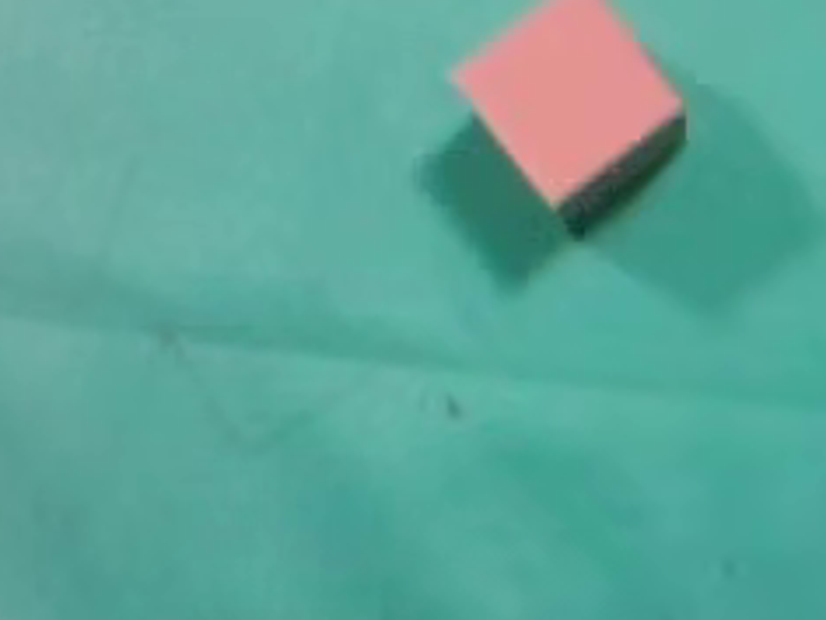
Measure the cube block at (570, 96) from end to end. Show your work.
Real size ≈ 3.8 cm
Edge pixels: (514, 22), (636, 184)
Size in pixels = √((636 − 514)² + (184 − 22)²) = 203 px
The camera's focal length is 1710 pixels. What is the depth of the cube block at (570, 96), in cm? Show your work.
Distance = focal length × real size ÷ size in pixels = 1710 × 3.8 ÷ 203 = 32.0 cm
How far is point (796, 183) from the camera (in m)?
0.333
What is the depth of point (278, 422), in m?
0.334
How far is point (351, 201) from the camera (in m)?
0.339
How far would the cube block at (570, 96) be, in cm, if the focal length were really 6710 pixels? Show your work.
Distance = focal length × real size ÷ size in pixels = 6710 × 3.8 ÷ 203 = 125.6 cm
